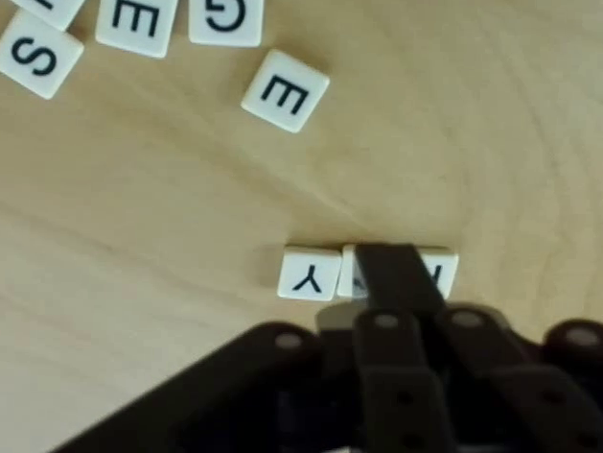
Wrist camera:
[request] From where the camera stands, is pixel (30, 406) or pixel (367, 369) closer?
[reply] Pixel (367, 369) is closer.
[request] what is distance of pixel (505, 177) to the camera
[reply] Estimated at 0.22m.
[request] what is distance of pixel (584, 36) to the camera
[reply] Its depth is about 0.19m.
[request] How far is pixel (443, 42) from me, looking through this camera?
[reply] That's 0.19m.
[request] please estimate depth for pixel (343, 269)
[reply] It's 0.23m away.
